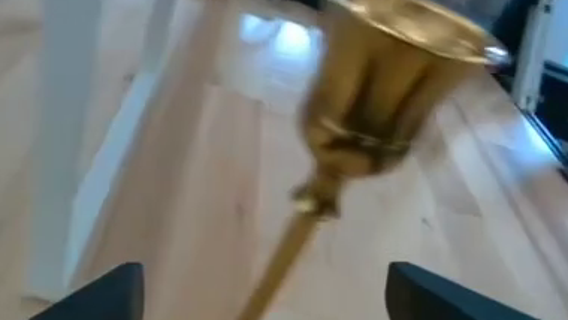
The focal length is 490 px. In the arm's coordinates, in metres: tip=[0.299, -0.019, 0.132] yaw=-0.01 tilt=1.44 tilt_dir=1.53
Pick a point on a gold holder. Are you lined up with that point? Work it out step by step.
Gold holder: pixel (405, 48)
Where the gripper would land if lowered vertically: (269, 288)
Gap right in the picture ≈ 0.003 m
Gap up in the picture ≈ -0.012 m (measured parallel to the ground, though from here the point appears above the landing spot)
Picture right, in the arm's axes = (cos(yaw), sin(yaw)) = (cos(-0.01), sin(-0.01)) = (1.000, -0.010)
Picture up, in the arm's axes = (-sin(yaw), cos(yaw)) = (0.010, 1.000)
Move = gap right * picture right + gap up * picture up = 0.003 * (1.000, -0.010) + (-0.012) * (0.010, 1.000) = (0.003, -0.012) m
Goal = tip + move = (0.299, -0.019) + (0.003, -0.012) = (0.302, -0.031) m
Length of the move = sqrt(0.003^2 + (-0.012)^2) = 0.012 m
Lined up (within 0.02 m)? 0.012 < 0.02, so yes
